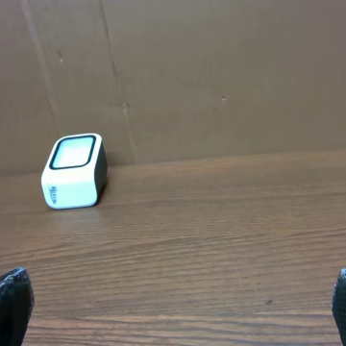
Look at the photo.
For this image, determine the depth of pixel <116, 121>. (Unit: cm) 63.1 centimetres.
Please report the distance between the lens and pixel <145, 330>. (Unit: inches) 11.6 inches.
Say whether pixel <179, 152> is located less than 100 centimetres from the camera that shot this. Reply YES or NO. YES.
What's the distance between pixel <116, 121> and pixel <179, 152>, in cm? 14.3 centimetres.
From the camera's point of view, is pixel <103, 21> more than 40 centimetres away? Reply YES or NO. YES.
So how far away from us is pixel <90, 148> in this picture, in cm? 54.6 centimetres.
